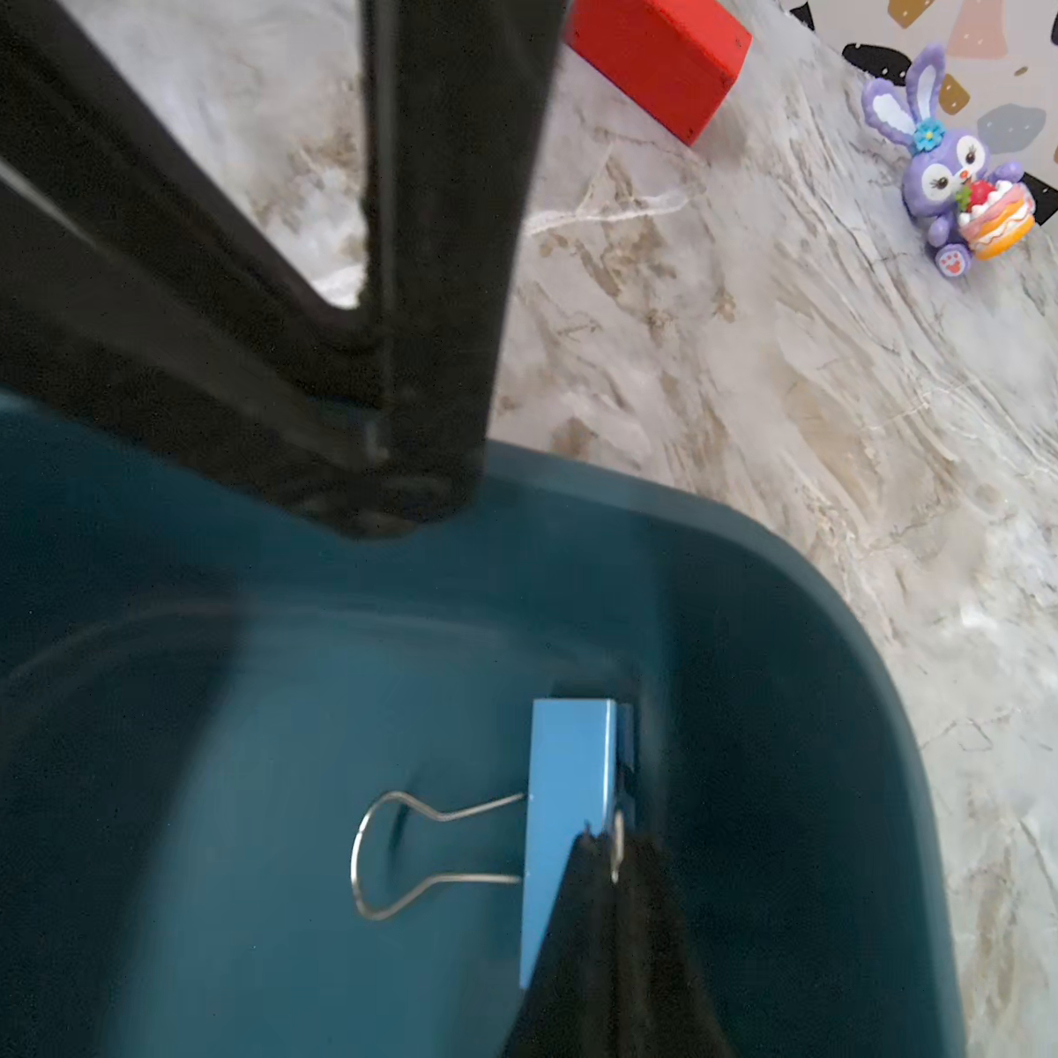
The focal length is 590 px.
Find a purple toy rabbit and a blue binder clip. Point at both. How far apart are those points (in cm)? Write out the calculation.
Purple toy rabbit: pixel (949, 156), depth ~ 27.1 cm
Blue binder clip: pixel (579, 799), depth ~ 10.7 cm
Offset in the image plane ~ 25.8 cm
Depth offset = 27.1 - 10.7 = 16.4 cm
Distance = sqrt(offset in the image plane**2 + depth offset**2) = sqrt(25.8**2 + 16.4**2) = 30.6 cm
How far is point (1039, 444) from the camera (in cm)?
29.2
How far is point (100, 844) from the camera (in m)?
0.10
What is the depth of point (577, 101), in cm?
20.5
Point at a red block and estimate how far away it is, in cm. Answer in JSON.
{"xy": [667, 49], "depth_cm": 20.1}
